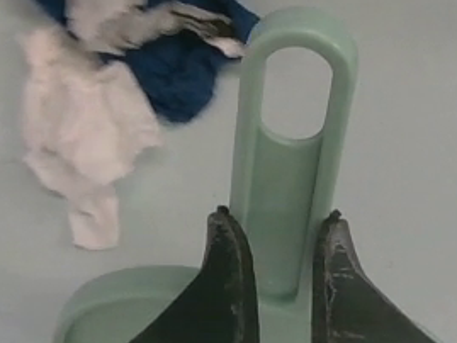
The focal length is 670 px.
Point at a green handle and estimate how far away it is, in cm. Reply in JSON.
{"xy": [282, 177], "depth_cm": 13.7}
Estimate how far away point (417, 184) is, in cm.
28.4
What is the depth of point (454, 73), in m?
0.282
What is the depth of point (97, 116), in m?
0.271
